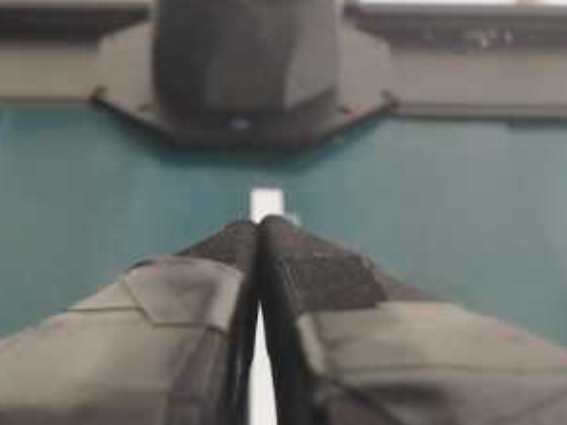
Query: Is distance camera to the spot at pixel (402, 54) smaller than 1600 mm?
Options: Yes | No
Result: Yes
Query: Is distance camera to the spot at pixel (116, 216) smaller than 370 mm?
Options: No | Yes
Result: No
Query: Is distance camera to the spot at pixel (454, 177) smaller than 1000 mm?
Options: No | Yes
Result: Yes
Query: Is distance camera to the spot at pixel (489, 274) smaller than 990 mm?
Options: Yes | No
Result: Yes
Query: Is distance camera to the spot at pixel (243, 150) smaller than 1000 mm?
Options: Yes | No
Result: Yes
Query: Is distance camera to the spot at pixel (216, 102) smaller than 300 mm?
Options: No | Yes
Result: No
